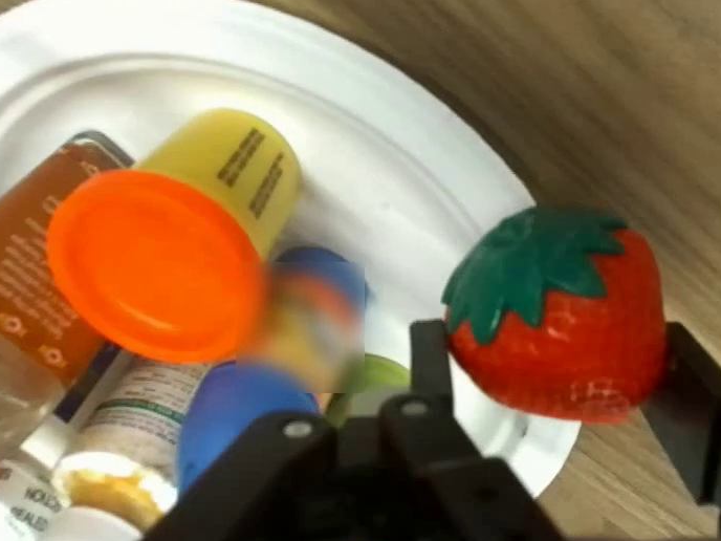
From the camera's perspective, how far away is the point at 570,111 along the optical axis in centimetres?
18.8

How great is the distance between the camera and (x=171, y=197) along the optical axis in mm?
170

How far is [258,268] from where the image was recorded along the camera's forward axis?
0.179 metres

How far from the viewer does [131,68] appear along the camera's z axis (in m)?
0.202

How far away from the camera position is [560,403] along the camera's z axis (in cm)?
15.4

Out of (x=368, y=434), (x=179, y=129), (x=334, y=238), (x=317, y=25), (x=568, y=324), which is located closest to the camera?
(x=368, y=434)

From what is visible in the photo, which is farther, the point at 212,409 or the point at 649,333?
the point at 212,409

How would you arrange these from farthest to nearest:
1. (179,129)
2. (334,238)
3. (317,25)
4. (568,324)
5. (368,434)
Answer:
(334,238) > (179,129) > (317,25) > (568,324) > (368,434)

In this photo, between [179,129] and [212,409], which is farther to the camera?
[179,129]

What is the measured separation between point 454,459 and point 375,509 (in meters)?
0.018

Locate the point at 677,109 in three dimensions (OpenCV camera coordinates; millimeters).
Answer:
(76, -39, 180)

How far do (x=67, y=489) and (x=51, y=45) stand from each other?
0.370 feet

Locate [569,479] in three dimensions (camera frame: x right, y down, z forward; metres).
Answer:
(0.074, 0.074, 0.270)

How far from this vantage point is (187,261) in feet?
0.589

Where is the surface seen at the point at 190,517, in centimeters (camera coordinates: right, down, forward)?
(-2.1, 3.1, 9.9)

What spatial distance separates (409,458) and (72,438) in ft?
0.493

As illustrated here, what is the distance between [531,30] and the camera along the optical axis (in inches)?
7.05

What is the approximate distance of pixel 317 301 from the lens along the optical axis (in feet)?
0.700

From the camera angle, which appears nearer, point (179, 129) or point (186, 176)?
point (186, 176)

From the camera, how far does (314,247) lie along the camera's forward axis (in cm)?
23.4

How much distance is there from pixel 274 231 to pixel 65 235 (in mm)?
49

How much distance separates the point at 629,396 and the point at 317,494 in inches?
2.88

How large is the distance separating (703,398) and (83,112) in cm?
18.1
